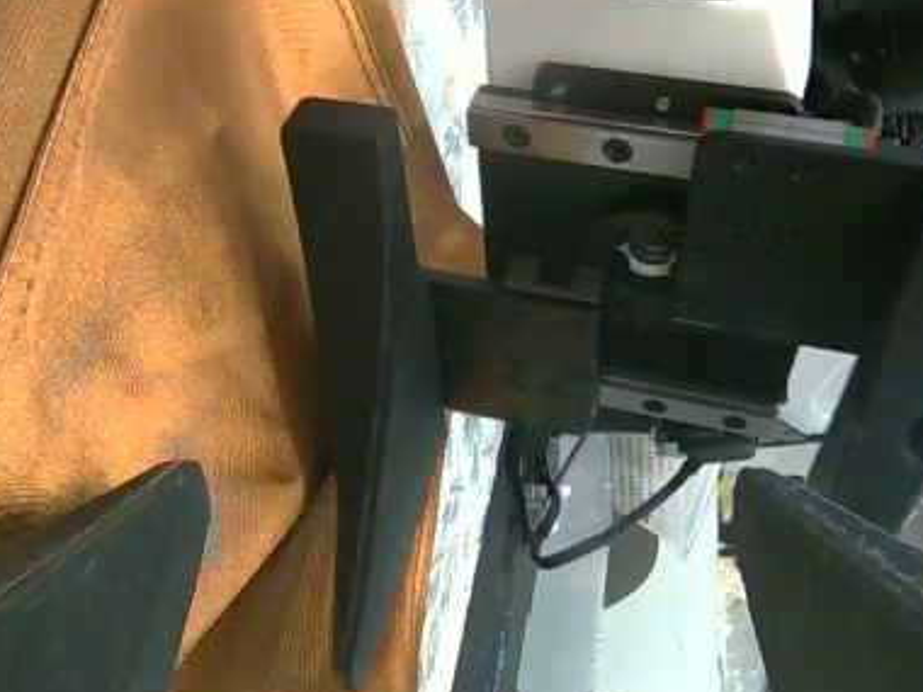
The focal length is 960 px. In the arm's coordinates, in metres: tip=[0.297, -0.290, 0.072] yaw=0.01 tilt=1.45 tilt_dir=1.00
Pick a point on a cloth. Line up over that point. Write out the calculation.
Cloth: at (69, 309)
Where the gripper would land: (156, 480)
Gap right in the image ≈ -0.027 m
Gap up in the image ≈ 0.024 m
Image right, in the arm's axes = (cos(yaw), sin(yaw)) = (cos(0.01), sin(0.01)) = (1.000, 0.010)
Image up, in the arm's axes = (-sin(yaw), cos(yaw)) = (-0.010, 1.000)
Move = gap right * image right + gap up * image up = -0.027 * (1.000, 0.010) + 0.024 * (-0.010, 1.000) = (-0.027, 0.024) m
New position = tip + move = (0.297, -0.290) + (-0.027, 0.024) = (0.270, -0.266) m
Distance to move = sqrt((-0.027)^2 + 0.024^2) = 0.036 m
Already lined up (within 0.02 m)? 0.036 >= 0.02, so no
